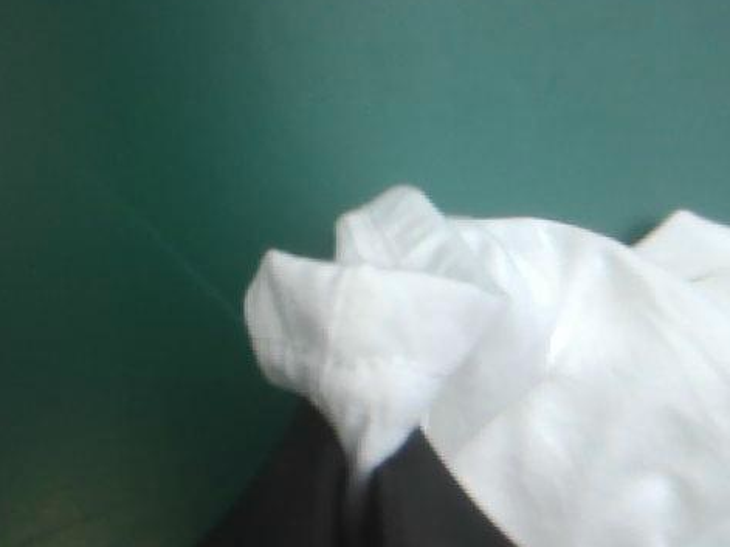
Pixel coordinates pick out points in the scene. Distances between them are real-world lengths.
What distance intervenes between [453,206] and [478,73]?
0.038 metres

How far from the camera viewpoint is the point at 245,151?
8.41 inches

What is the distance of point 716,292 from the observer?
197 mm

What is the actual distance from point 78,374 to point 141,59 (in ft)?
0.297

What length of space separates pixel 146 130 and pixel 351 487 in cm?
14.7

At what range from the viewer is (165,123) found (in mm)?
215

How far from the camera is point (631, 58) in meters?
0.208

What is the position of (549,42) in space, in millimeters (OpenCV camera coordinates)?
(51, -64, 210)

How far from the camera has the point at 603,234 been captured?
206mm

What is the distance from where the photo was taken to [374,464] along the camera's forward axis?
9.3 cm

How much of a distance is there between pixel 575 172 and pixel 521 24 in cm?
4.4

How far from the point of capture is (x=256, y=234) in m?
0.212

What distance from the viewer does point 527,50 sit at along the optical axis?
210 millimetres

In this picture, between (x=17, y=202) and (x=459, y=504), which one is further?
(x=17, y=202)

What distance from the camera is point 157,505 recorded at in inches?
8.18

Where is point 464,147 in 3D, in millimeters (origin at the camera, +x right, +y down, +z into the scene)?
(27, -35, 209)

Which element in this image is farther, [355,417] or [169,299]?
[169,299]

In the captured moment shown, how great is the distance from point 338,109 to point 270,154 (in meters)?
0.023

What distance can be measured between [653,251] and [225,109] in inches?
4.81

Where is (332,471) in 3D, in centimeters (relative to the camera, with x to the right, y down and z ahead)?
(-0.4, 2.3, 9.1)
